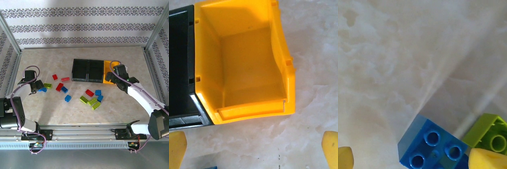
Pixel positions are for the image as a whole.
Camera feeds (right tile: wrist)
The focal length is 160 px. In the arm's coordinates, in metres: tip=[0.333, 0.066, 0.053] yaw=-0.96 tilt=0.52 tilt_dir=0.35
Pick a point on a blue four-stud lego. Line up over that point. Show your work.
Blue four-stud lego: pixel (435, 154)
Where the gripper would land: (410, 154)
Offset right in the picture ≈ 0.015 m
Offset up in the picture ≈ -0.001 m
Picture right, in the arm's axes = (cos(yaw), sin(yaw)) = (cos(-0.96), sin(-0.96)) = (0.574, -0.819)
Picture up, in the arm's axes = (-sin(yaw), cos(yaw)) = (0.819, 0.574)
Move = offset right × picture right + offset up × picture up = 0.015 × (0.574, -0.819) + (-0.001) × (0.819, 0.574) = (0.008, -0.013) m
Target = tip + move = (0.333, 0.066) + (0.008, -0.013) = (0.341, 0.053) m
Length of the move = √(0.008² + (-0.013)²) = 0.015 m
Lined up to begin with (within 0.02 m)? 0.015 < 0.02, so yes
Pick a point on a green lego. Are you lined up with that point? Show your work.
Green lego: pixel (498, 139)
Where the gripper would land: (410, 154)
Offset right in the picture ≈ 0.072 m
Offset up in the picture ≈ 0.003 m
Picture right, in the arm's axes = (cos(yaw), sin(yaw)) = (cos(-0.96), sin(-0.96)) = (0.574, -0.819)
Picture up, in the arm's axes = (-sin(yaw), cos(yaw)) = (0.819, 0.574)
Move = offset right × picture right + offset up × picture up = 0.072 × (0.574, -0.819) + 0.003 × (0.819, 0.574) = (0.044, -0.057) m
Target = tip + move = (0.333, 0.066) + (0.044, -0.057) = (0.377, 0.009) m
Length of the move = √(0.044² + (-0.057)²) = 0.072 m
Lined up (within 0.02 m)? 0.072 ≥ 0.02, so no
